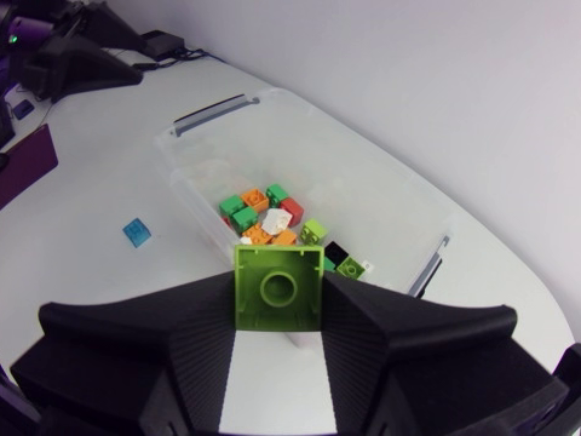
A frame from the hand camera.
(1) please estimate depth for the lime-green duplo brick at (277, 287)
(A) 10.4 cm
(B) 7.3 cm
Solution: A
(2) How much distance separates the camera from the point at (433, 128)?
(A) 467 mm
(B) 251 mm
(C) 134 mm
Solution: A
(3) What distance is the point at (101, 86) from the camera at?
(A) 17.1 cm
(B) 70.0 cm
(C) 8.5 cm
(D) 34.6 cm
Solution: A
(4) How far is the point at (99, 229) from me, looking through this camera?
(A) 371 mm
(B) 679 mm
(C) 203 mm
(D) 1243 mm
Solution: A
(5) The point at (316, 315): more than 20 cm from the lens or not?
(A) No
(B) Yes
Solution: A
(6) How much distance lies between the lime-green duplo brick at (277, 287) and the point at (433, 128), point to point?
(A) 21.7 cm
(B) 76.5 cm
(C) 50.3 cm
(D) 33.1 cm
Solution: C
